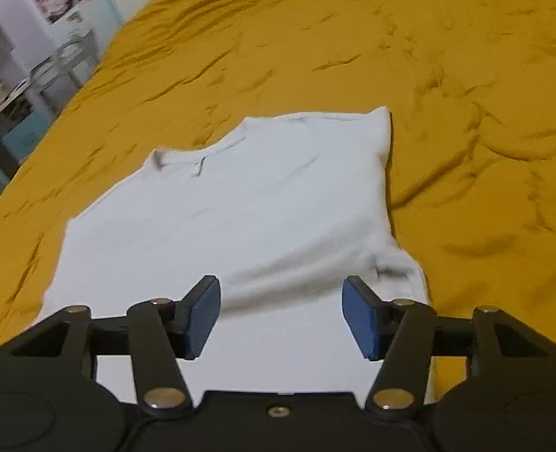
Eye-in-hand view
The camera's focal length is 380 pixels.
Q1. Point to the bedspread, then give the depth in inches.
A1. (x=512, y=121), 11.6 in

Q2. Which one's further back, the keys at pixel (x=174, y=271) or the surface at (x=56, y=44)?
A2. No keys in this image

